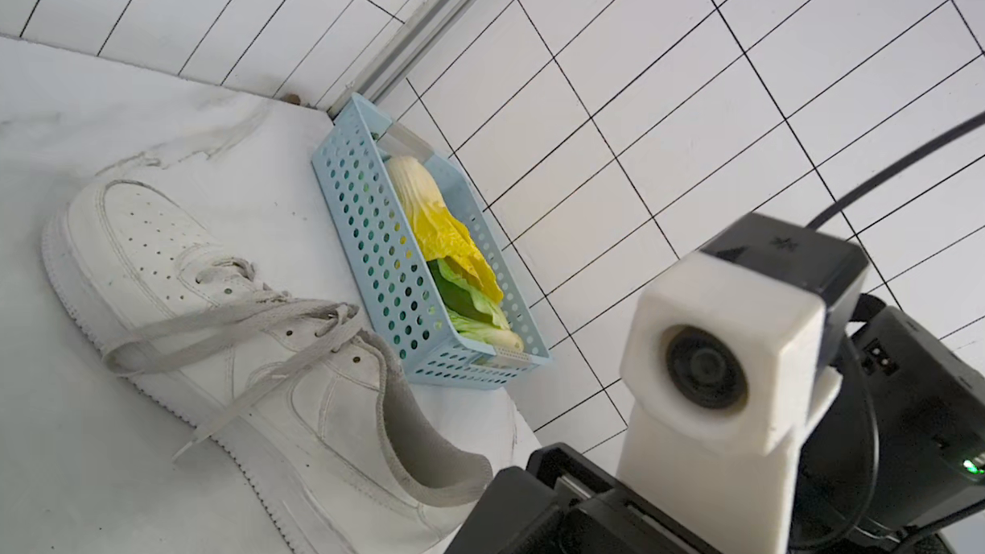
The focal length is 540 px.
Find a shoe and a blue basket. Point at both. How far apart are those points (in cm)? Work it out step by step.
Shoe: at (271, 368), depth ≈ 28.5 cm
Blue basket: at (448, 358), depth ≈ 48.9 cm
Difference in the image plane ≈ 7.7 cm
Depth difference = 48.9 - 28.5 = 20.4 cm
Straight-line distance = √(difference in the image plane² + depth difference²) = √(7.7² + 20.4²) = 21.8 cm
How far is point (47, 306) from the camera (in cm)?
28.3
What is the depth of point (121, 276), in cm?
27.4
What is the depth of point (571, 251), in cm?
67.4
